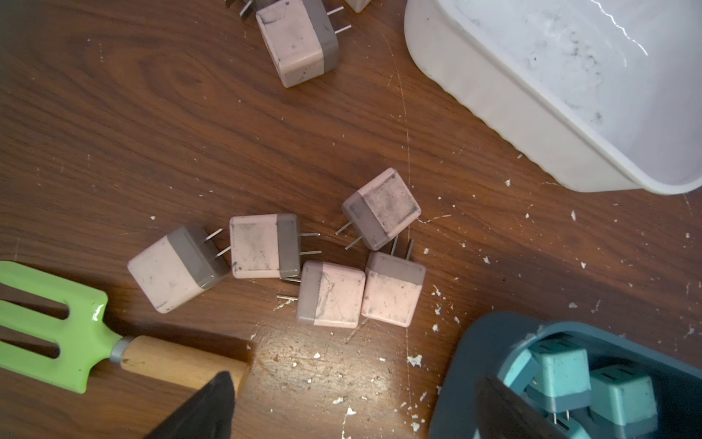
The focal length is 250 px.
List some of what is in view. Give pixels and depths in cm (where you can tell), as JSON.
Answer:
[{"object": "wooden table", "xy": [114, 133], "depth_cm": 17.2}, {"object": "white tub", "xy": [493, 100], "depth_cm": 17.2}, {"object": "sixth tan plug", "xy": [295, 41], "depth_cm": 16.0}, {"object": "green fork", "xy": [49, 320]}]

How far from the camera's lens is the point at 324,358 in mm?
199

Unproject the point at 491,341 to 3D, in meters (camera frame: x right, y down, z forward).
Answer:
(0.100, 0.072, 0.174)

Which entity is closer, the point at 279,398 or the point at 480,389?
the point at 480,389

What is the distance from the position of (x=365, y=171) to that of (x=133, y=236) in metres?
0.175

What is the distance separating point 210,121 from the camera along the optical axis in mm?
180

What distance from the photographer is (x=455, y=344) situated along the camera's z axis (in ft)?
0.701

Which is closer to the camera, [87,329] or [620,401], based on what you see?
[87,329]

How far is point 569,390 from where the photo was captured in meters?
0.198

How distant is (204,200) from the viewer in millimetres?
182

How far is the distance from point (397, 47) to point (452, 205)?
12.8 centimetres

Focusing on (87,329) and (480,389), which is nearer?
(480,389)

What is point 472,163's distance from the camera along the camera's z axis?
0.690 feet

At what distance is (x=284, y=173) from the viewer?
18.9 centimetres

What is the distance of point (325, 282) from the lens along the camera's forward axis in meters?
0.171

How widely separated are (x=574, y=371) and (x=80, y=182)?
394 millimetres

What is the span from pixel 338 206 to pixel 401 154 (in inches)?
2.59

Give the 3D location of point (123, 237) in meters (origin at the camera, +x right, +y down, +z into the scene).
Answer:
(-0.162, 0.003, 0.175)
